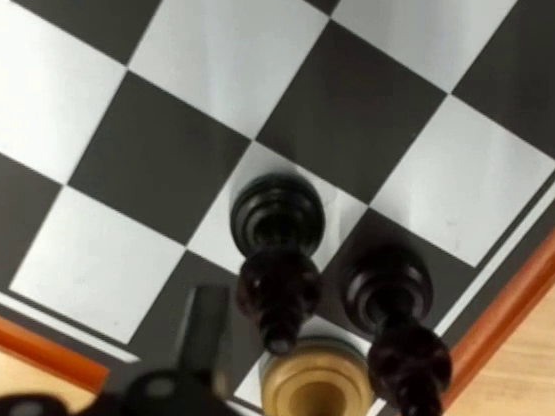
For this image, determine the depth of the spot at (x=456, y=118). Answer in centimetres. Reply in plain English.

Its depth is about 20.5 centimeters.

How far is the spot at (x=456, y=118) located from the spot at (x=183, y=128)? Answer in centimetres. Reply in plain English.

Straight line: 7.7 centimeters.

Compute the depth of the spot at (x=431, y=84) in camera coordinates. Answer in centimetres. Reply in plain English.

That's 20.2 centimeters.

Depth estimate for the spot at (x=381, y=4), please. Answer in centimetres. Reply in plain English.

It's about 19.4 centimeters away.

